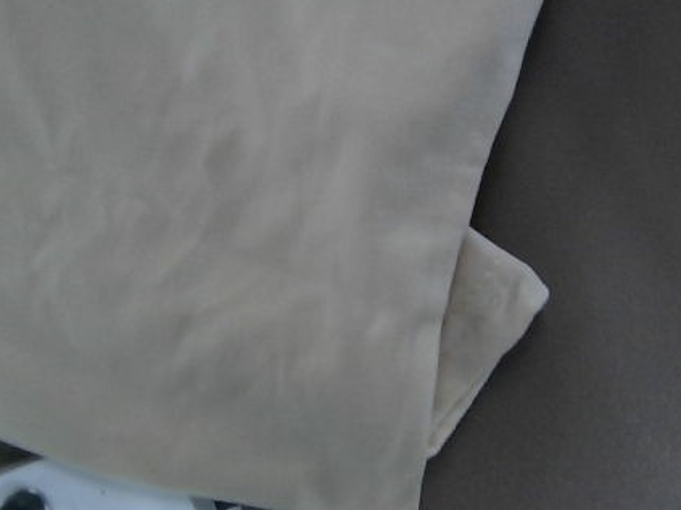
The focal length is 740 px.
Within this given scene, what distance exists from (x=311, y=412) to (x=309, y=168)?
6.4 centimetres

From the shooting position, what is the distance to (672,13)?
0.627 ft

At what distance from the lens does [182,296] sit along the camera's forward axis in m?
0.198

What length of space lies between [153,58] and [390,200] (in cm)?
7.3

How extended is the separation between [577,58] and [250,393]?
122 millimetres

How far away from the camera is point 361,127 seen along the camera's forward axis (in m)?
0.192

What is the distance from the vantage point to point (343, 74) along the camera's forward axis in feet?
0.631

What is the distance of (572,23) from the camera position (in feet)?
0.632

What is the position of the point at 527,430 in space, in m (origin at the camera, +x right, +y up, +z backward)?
(0.051, -0.048, -0.201)

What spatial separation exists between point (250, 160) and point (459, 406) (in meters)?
0.085

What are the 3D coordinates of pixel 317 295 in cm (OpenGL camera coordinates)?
(-0.6, -1.1, -19.4)

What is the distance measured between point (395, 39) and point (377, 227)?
0.159 ft

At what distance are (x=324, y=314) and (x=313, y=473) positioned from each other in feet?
0.141

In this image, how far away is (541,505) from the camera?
20.3 cm

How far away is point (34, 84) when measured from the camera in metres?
0.202

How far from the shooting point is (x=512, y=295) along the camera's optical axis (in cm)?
19.0

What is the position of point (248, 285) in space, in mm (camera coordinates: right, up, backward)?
(-24, -8, -197)

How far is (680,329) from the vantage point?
0.197m
